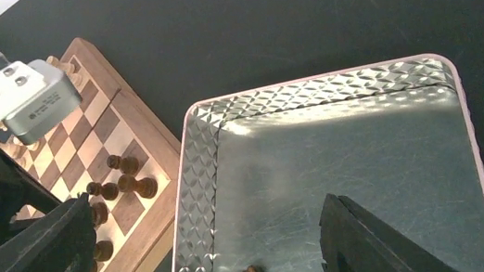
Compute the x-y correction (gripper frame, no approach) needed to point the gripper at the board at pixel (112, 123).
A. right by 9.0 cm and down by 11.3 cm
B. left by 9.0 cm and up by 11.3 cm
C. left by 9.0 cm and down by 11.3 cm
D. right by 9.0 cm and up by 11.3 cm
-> C. left by 9.0 cm and down by 11.3 cm
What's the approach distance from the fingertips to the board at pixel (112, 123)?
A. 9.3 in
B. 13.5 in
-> A. 9.3 in
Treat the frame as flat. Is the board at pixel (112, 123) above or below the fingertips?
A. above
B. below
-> A. above
